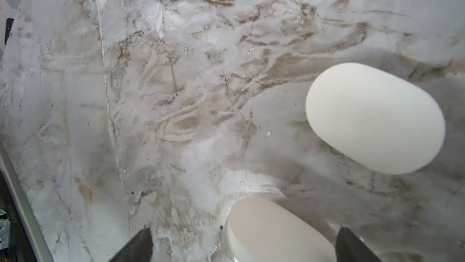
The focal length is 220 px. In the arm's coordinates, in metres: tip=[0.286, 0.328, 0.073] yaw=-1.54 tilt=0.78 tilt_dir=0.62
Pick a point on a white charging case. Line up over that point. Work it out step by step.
White charging case: pixel (374, 115)
Going straight down, the gripper lands at: (282, 211)
Error right in the image ~ 0.055 m
Error up in the image ~ 0.050 m
Image right, in the arm's axes = (cos(yaw), sin(yaw)) = (cos(-1.54), sin(-1.54)) = (0.031, -1.000)
Image up, in the arm's axes = (-sin(yaw), cos(yaw)) = (1.000, 0.031)
Move = error right * image right + error up * image up = 0.055 * (0.031, -1.000) + 0.050 * (1.000, 0.031) = (0.052, -0.053) m
New position = tip + move = (0.286, 0.328) + (0.052, -0.053) = (0.338, 0.275) m
Distance to move = sqrt(0.052**2 + (-0.053)**2) = 0.074 m
Lined up before the move (within 0.02 m)? 0.074 >= 0.02, so no
